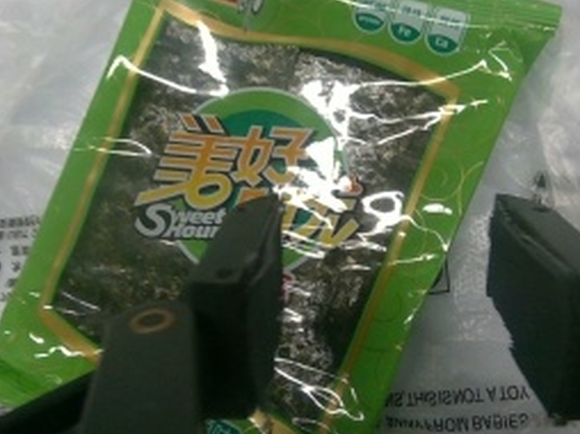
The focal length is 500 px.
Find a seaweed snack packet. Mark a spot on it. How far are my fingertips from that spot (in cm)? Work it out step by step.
Where the fingertips would meet: at (383, 234), depth ≈ 11.2 cm
Seaweed snack packet: at (302, 85), depth ≈ 12.8 cm
Ahead = object depth − fingertip depth = 12.8 − 11.2 = 1.6 cm
Right of the fingertips ≈ -1.9 cm
Down from the fingertips ≈ -3.7 cm
Total distance = √(ahead² + right² + down²) = √(1.6² + (-1.9)² + (-3.7)²) = 4.5 cm
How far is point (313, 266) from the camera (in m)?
0.120
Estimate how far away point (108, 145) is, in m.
0.133
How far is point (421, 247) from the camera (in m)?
0.117
